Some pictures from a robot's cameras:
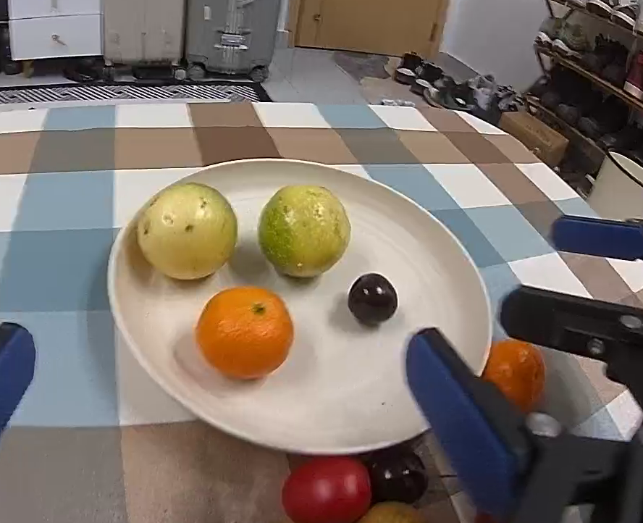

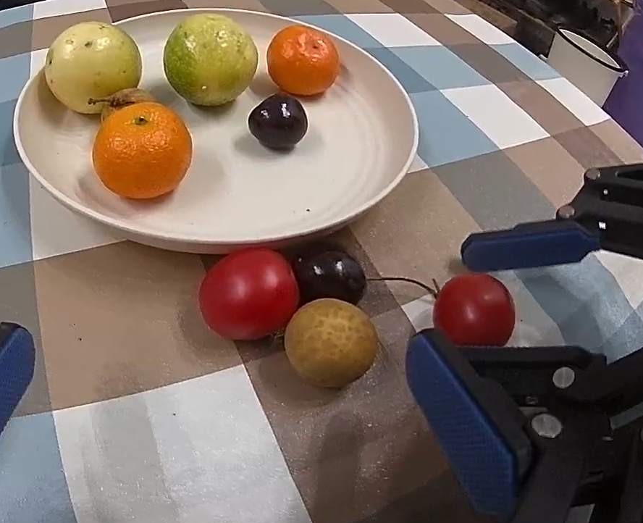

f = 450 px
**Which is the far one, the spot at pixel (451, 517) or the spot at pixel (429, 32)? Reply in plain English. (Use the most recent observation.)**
The spot at pixel (429, 32) is further.

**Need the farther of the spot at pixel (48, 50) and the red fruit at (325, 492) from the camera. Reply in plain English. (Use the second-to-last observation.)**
It would be the spot at pixel (48, 50).

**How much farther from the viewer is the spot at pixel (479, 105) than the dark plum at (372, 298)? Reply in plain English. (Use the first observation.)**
My estimate is 175.9 centimeters.

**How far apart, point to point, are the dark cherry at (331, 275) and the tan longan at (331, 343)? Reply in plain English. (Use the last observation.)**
Around 3.1 centimeters.

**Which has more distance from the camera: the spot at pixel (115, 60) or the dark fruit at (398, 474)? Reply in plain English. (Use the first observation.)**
The spot at pixel (115, 60), it's more distant.

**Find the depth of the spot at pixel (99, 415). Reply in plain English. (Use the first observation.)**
It's 18.8 centimeters away.

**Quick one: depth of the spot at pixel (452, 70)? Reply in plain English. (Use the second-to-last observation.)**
Close to 250.0 centimeters.

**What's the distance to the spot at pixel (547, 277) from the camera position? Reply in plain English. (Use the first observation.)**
About 35.4 centimeters.

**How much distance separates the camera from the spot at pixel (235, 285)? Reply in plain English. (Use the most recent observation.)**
Approximately 15.6 centimeters.

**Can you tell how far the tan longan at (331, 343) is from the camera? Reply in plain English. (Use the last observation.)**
The camera is 15.1 centimeters from the tan longan at (331, 343).

